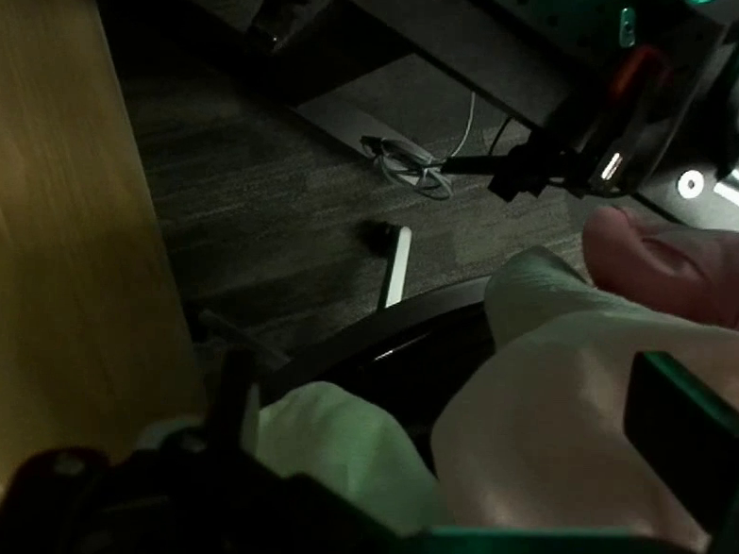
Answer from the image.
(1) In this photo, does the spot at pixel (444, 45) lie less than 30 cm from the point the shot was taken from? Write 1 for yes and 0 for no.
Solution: 0
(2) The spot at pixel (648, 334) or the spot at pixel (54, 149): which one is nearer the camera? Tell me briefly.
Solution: The closer one is the spot at pixel (648, 334).
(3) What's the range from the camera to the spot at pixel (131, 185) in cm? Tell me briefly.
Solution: 52.2 cm from the camera.
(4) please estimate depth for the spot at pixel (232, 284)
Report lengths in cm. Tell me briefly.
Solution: I'd say 128.3 cm.
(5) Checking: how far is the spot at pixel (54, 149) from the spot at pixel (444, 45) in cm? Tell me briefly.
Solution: Straight line: 29.2 cm.
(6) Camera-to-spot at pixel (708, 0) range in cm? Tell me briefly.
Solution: Estimated at 43.9 cm.
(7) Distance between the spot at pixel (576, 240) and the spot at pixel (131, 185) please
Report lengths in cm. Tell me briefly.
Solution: It comes to 115.3 cm.
